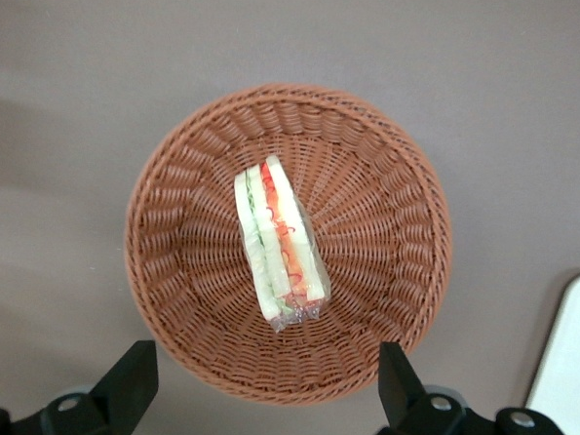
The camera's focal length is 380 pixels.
Q: Point to the round reddish-brown basket.
A: [171, 281]
Q: Please report the distance between the lens and the point at [153, 350]. Give it in mm. Leave out the unit.
A: 149
Q: Find the sandwich and give the pixel.
A: [278, 252]
Q: How far does the point at [170, 51] lie from the point of view of this shot, in mm? Leave out the unit.
A: 377
